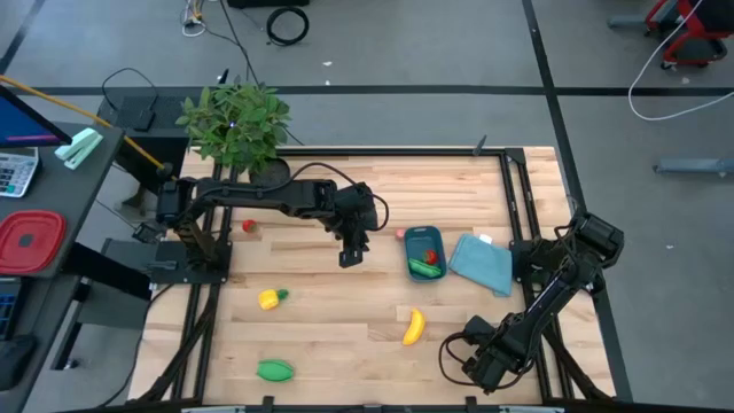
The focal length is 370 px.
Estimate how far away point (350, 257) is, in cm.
80.7
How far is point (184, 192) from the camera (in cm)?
69.8
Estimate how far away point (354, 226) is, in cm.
82.0
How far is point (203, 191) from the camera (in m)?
0.657
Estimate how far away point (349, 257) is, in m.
0.808
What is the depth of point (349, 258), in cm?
80.7
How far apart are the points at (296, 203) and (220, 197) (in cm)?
13.7
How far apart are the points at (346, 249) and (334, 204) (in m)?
0.128
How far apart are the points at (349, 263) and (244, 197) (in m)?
0.269
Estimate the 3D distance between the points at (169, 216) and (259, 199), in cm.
16.7
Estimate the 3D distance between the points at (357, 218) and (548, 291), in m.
0.406
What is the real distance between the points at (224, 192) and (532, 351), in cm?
64.4
